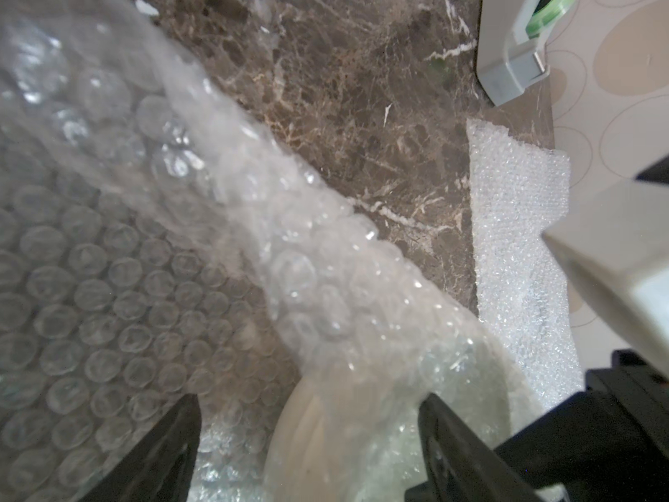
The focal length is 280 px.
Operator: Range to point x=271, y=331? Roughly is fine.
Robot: 13 cm
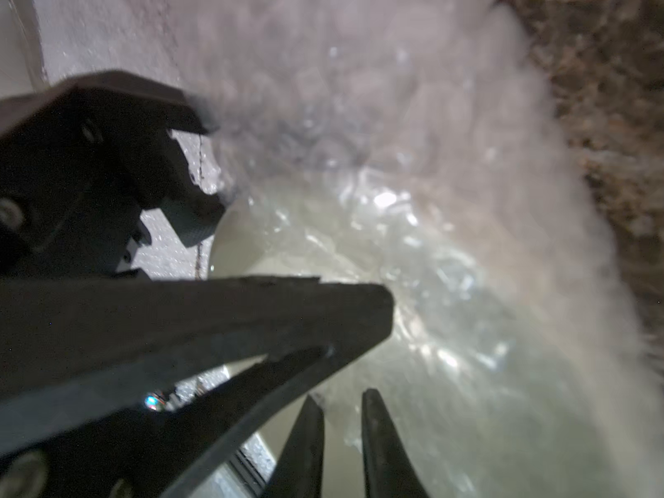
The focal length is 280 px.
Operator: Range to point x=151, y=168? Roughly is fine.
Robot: 11 cm
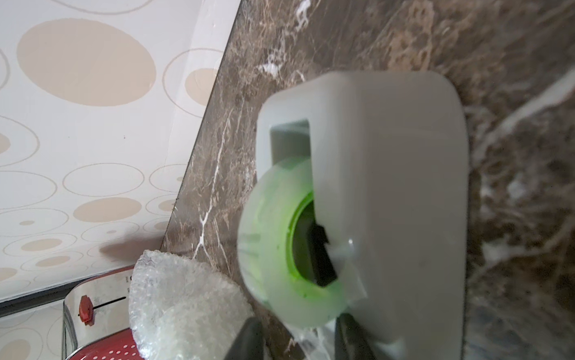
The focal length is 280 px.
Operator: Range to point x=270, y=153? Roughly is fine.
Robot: 9 cm
